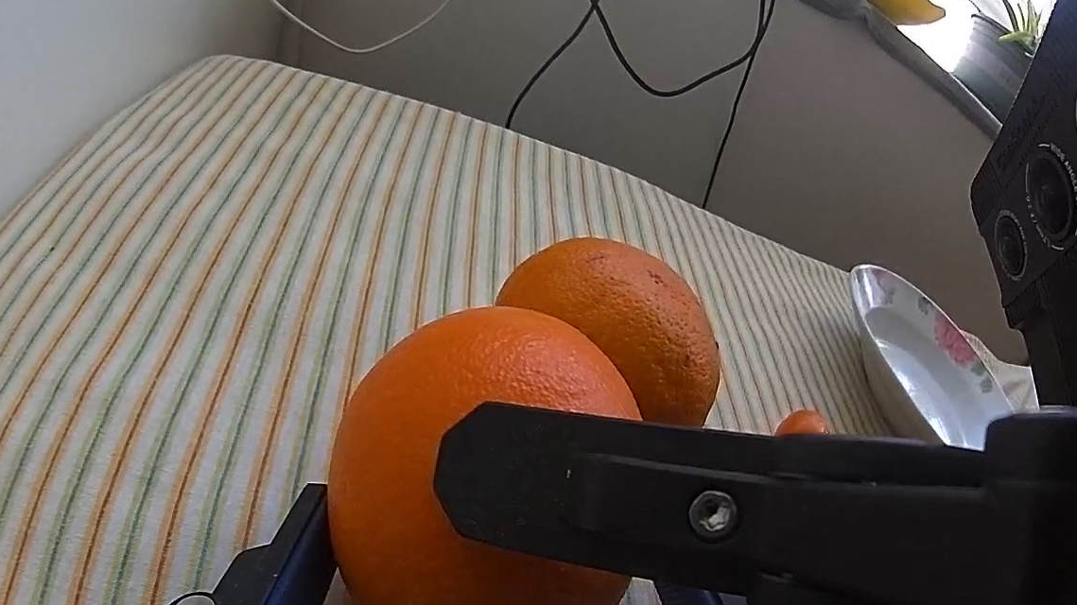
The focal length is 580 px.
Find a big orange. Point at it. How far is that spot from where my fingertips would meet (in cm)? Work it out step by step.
Where the fingertips would meet: at (491, 492), depth ~ 13.1 cm
Big orange: at (627, 300), depth ~ 14.9 cm
Forward = object depth - fingertip depth = 14.9 - 13.1 = 1.8 cm
Right of the fingertips ~ 3.5 cm
Down from the fingertips ~ -4.6 cm
Distance = sqrt(forward**2 + right**2 + down**2) = sqrt(1.8**2 + 3.5**2 + (-4.6)**2) = 6.1 cm
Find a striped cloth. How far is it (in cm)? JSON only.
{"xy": [112, 406], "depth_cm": 13.0}
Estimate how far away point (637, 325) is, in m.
0.146
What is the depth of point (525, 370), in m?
0.096
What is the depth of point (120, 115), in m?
0.215
